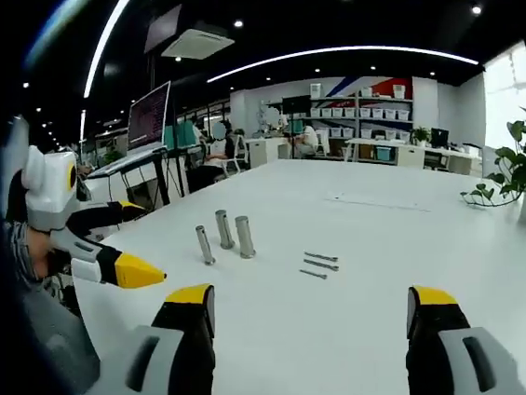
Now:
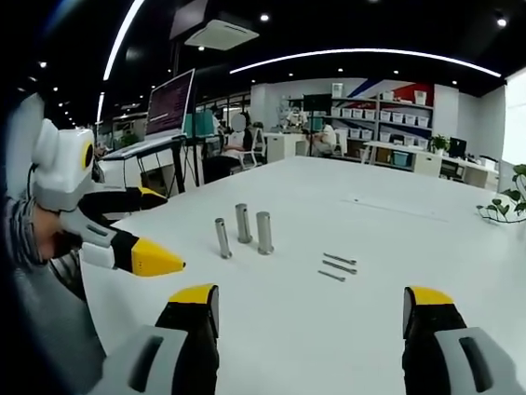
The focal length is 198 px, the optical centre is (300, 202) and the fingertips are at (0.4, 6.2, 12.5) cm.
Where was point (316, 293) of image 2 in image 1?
[298, 293]
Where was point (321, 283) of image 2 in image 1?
[304, 282]
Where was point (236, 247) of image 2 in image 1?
[219, 253]
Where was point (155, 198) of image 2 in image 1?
[135, 210]
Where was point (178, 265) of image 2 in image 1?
[159, 277]
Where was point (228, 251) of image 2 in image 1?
[211, 258]
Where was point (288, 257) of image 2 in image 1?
[270, 259]
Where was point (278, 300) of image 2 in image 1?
[262, 302]
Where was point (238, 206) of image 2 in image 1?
[218, 212]
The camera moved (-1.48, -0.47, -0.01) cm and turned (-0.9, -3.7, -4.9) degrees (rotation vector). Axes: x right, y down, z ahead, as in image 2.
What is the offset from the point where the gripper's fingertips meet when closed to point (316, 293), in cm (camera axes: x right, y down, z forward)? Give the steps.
In image 1: (298, 293)
Lens distortion: too large to triangulate
Depth by eye ≈ 22.1 cm
Right of the camera ≈ 1.9 cm
Down from the camera ≈ 11.1 cm
Offset = (right, down, depth) − fingertips = (1.9, 11.1, 22.1) − (0.4, 6.2, 12.5) = (1.5, 4.9, 9.6) cm
Between the fingers? no
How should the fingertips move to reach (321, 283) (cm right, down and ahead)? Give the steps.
In image 1: (304, 282)
Lens distortion: too large to triangulate
Depth by eye ≈ 23.9 cm
Right of the camera ≈ 2.7 cm
Down from the camera ≈ 10.4 cm
Offset = (right, down, depth) − fingertips = (2.7, 10.4, 23.9) − (0.4, 6.2, 12.5) = (2.3, 4.2, 11.4) cm
Between the fingers? no
